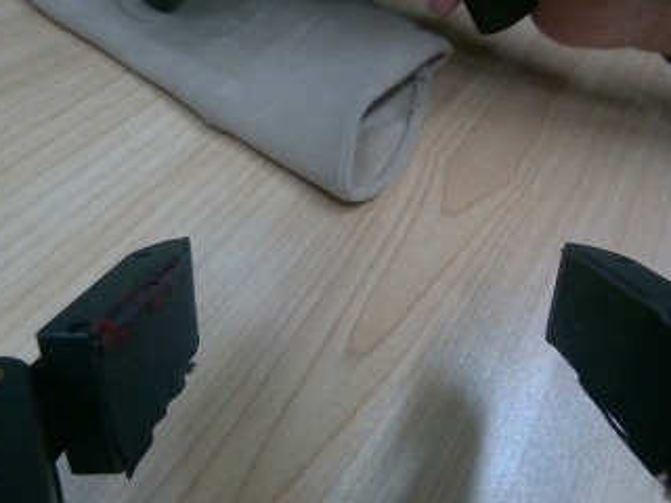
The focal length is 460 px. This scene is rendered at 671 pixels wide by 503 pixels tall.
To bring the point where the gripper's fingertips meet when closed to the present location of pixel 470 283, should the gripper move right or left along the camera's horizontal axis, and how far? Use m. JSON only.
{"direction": "right", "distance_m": 0.031}

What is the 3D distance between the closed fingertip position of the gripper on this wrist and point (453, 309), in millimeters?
31

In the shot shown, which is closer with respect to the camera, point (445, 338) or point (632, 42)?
point (445, 338)

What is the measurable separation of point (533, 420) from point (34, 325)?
128 mm

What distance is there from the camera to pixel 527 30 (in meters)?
0.216

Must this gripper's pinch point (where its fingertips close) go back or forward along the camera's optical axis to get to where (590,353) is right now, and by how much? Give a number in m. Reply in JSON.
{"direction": "back", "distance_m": 0.030}

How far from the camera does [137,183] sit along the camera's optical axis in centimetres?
14.1

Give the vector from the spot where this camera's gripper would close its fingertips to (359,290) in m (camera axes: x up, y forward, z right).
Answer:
(-0.003, 0.016, -0.002)

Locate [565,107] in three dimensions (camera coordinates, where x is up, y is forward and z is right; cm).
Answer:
(5.9, 18.6, 9.4)

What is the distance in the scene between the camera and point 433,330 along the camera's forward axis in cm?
12.5

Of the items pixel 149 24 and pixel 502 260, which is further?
pixel 149 24

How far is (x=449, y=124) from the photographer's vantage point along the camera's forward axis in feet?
0.568

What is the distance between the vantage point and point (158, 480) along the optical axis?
98 mm

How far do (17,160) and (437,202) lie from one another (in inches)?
5.29

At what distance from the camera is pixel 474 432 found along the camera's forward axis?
111 mm

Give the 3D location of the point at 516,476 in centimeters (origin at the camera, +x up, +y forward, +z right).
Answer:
(-5.3, 10.7, 4.3)

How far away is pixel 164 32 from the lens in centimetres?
16.8

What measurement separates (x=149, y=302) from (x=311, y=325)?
5.7 cm

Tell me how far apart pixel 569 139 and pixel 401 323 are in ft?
0.356

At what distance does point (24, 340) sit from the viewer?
4.37 inches

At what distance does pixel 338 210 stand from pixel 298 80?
4.7cm

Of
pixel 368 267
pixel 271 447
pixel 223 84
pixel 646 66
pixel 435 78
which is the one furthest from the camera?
pixel 646 66

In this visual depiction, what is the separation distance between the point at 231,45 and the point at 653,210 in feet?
0.527

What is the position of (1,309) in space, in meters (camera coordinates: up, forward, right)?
(-0.015, 0.114, -0.085)

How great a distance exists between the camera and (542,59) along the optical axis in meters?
0.204

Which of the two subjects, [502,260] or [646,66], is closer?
[502,260]

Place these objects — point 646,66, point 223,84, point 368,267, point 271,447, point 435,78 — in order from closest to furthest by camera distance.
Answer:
point 271,447 → point 368,267 → point 223,84 → point 435,78 → point 646,66
